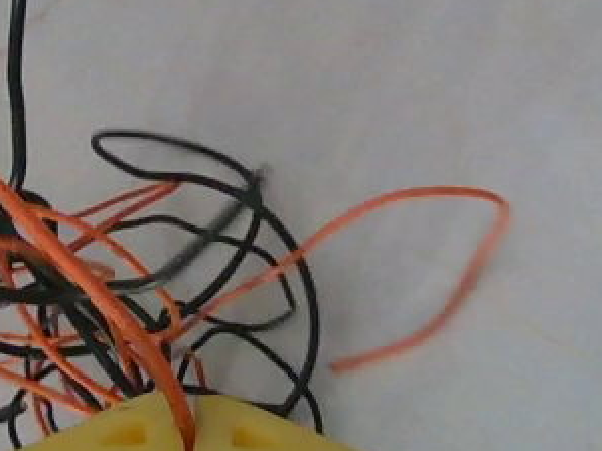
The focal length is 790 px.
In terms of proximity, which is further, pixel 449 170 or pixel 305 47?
pixel 305 47

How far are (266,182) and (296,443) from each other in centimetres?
15.1

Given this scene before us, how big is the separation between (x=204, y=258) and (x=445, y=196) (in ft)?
0.23

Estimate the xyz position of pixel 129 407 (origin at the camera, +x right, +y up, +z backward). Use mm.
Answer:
(-19, -20, -86)

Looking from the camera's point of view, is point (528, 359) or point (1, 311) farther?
point (1, 311)

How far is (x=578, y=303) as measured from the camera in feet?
0.62

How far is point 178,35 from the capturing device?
0.26m

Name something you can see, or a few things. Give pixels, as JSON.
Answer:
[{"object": "orange strand", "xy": [29, 232]}]

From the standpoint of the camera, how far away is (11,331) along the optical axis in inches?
9.38

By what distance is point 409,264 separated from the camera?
20.6 cm

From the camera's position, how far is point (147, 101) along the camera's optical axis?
254mm

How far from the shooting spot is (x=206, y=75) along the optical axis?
24.9cm

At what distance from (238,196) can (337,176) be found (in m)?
0.03

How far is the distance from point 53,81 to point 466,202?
152 mm

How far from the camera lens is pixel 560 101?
207mm

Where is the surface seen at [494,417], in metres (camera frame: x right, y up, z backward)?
(0.042, -0.042, -0.188)

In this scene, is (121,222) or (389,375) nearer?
(389,375)

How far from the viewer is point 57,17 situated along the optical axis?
0.28 m
